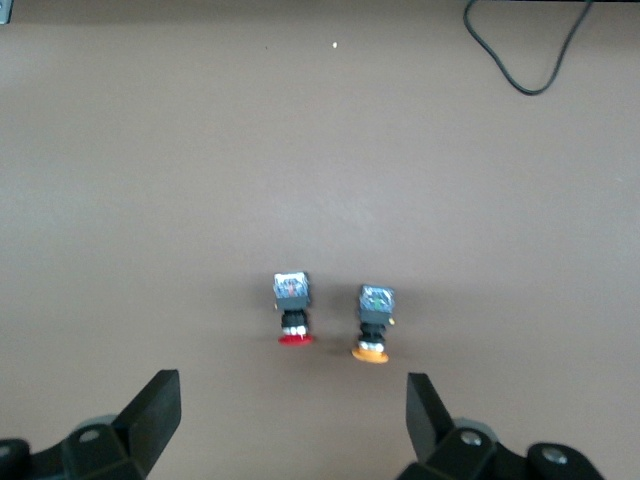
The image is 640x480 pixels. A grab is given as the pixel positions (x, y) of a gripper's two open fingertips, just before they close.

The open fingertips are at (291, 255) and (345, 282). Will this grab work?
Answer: No

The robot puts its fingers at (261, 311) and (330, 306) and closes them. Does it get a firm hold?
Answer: Yes

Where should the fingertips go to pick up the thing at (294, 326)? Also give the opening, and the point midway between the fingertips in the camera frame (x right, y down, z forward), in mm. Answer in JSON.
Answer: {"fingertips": [[270, 308], [319, 306]], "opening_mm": 56, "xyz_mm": [-31, 74, 437]}

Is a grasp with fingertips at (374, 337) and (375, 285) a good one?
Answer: No

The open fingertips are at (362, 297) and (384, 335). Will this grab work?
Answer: No

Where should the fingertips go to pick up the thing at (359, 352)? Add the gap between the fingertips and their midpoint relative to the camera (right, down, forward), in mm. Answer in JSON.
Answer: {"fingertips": [[348, 317], [399, 324]], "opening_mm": 57, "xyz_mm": [57, 88, 433]}

